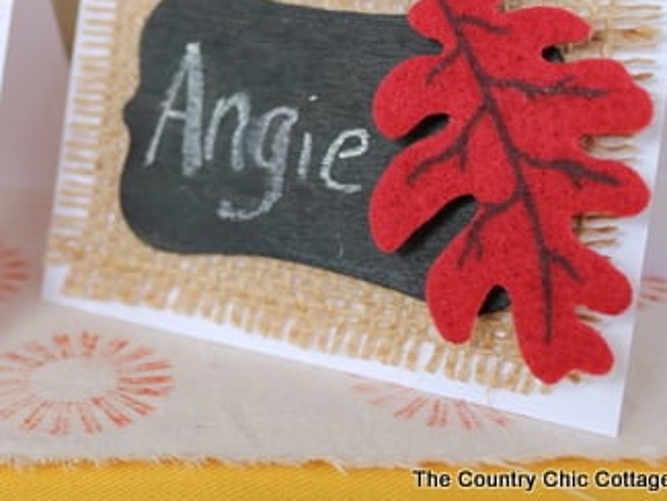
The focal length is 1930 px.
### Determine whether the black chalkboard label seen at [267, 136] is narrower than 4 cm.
no

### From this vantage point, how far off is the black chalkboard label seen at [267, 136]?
approx. 45 cm

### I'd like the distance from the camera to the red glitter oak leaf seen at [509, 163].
approx. 41 cm

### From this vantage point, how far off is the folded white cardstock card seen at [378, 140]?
approx. 43 cm

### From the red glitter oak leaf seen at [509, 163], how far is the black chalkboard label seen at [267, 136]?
approx. 6 cm

